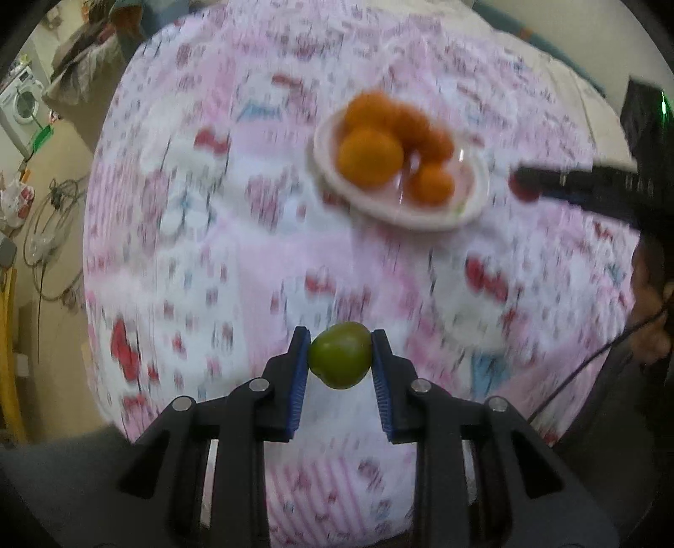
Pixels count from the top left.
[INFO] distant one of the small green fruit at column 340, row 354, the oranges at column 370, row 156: The oranges.
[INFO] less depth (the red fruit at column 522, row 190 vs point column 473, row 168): The red fruit at column 522, row 190.
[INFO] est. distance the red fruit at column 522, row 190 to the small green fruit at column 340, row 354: 158 mm.
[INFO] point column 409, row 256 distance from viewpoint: 226 mm.
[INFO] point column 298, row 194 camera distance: 224 mm.
